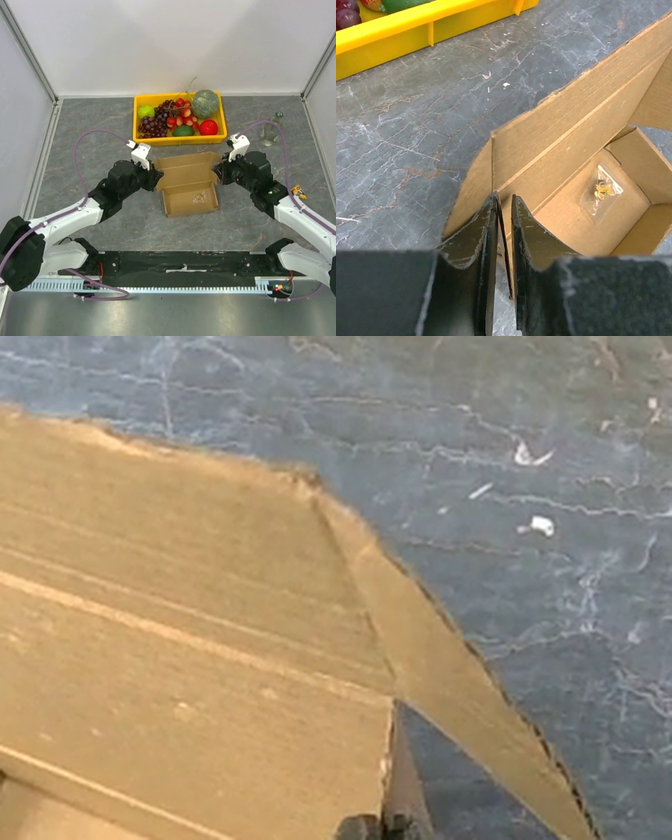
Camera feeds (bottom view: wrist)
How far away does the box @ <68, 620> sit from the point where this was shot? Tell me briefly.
18.2 cm or so.
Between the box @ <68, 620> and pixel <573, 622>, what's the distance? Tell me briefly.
Just about 16.3 cm.
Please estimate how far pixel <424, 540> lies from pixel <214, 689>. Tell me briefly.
Close to 15.6 cm.
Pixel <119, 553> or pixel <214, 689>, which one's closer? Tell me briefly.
Pixel <119, 553> is closer.
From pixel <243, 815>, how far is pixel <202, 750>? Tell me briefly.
That's roughly 2.9 cm.
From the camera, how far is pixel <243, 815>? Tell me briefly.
I'd say 22.6 cm.
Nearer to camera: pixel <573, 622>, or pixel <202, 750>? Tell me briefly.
Closer: pixel <202, 750>
